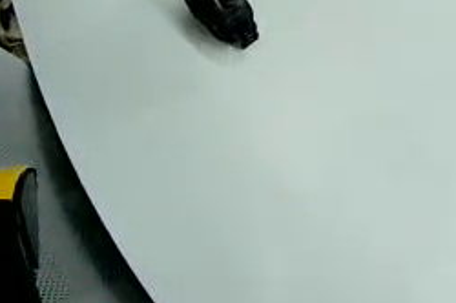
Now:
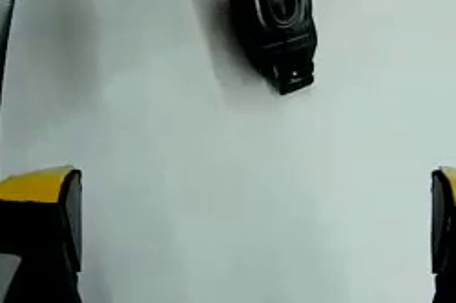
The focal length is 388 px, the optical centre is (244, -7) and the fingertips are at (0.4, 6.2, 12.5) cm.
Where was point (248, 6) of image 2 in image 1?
out of view
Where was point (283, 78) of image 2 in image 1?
[242, 38]
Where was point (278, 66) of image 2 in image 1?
[236, 32]
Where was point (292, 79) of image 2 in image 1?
[246, 37]
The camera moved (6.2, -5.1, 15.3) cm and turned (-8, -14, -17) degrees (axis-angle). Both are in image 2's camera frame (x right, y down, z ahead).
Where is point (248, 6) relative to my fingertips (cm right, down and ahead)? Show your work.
Same point in image 1: out of view, so can't triangulate
Depth ≈ 22.5 cm
Right of the camera = (x - centre x) * depth / focal length = (248 - 244) * 22.5 / 388 = 0.2 cm
Down from the camera = (y - centre y) * depth / focal length = (6 - (-7)) * 22.5 / 388 = 0.8 cm
From the fingertips = (right, down, depth) - fingertips = (0.2, 0.8, 22.5) - (0.4, 6.2, 12.5) = (-0.2, -5.4, 10.0) cm
Between the fingers? no
